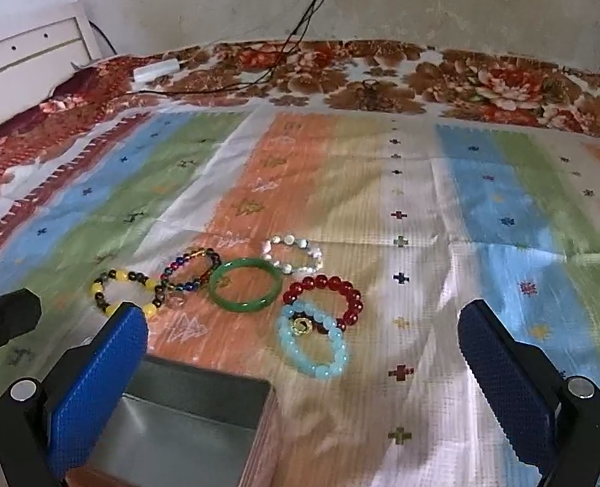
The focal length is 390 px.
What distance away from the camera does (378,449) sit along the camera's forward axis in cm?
23.6

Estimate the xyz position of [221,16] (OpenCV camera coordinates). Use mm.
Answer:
(-243, -679, 1024)

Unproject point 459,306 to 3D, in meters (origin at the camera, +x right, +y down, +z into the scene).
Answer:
(0.148, 0.062, 0.344)

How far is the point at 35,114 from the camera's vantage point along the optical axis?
81.9cm

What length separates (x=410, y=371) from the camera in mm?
290

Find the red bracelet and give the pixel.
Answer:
(325, 298)

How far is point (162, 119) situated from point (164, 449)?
710mm

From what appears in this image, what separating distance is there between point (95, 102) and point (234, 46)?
1.459 ft

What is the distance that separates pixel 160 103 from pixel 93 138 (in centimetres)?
20.9

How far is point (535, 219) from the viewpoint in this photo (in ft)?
1.45

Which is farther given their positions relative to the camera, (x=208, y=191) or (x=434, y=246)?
(x=208, y=191)

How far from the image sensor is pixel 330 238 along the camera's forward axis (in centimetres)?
43.7

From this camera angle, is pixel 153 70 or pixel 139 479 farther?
pixel 153 70

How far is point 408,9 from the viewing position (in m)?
0.90

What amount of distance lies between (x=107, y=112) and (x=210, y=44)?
0.43 m

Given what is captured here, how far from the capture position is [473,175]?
542 mm

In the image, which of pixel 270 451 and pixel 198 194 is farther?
pixel 198 194

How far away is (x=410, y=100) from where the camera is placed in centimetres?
81.5
